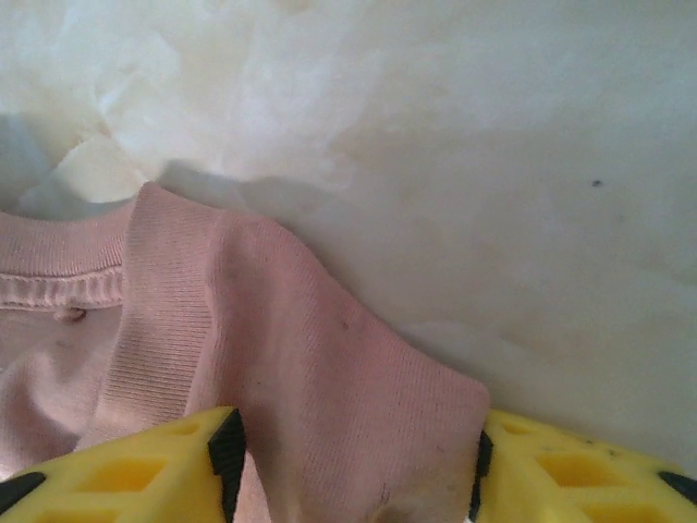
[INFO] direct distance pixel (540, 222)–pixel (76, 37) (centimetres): 14
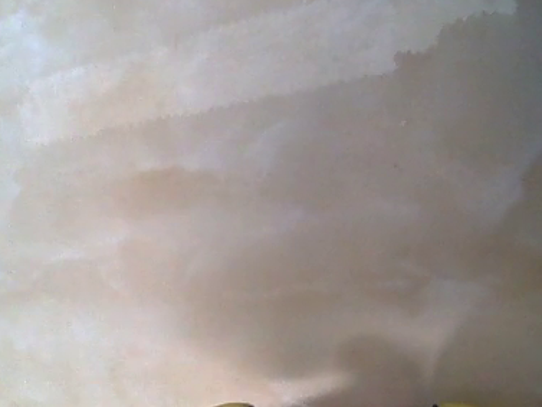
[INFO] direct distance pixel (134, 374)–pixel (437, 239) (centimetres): 6
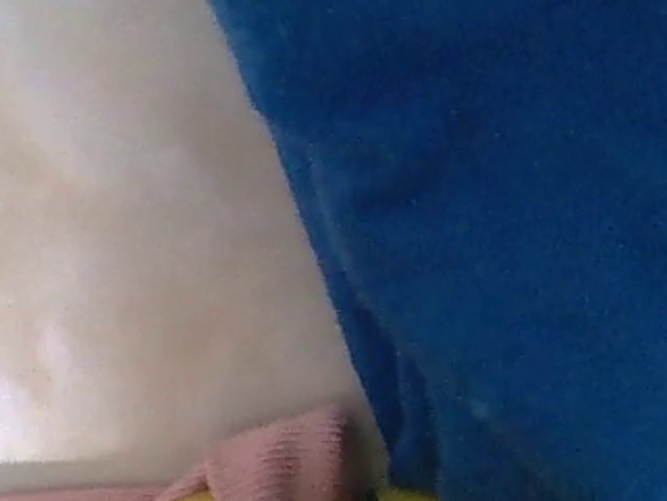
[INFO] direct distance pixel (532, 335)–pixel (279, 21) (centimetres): 3
